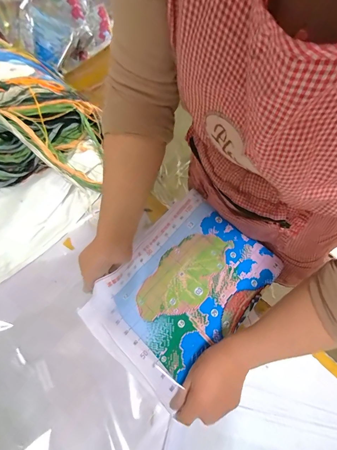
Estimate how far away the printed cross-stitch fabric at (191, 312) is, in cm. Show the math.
Edge pixels: (231, 224), (121, 362)
True size ≈ 30.9 cm
Size in pixels = √((231 − 121)² + (362 − 224)²) = 176 px
Focal length ≈ 260 px
Depth = focal length × true size ÷ size in pixels = 260 × 30.9 ÷ 176 = 45.6 cm
